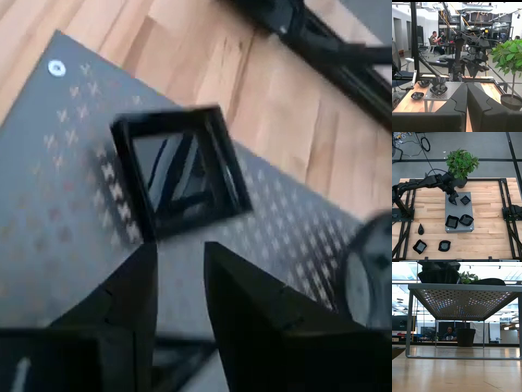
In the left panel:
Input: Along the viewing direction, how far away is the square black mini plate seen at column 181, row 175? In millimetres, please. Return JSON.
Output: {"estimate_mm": 181}
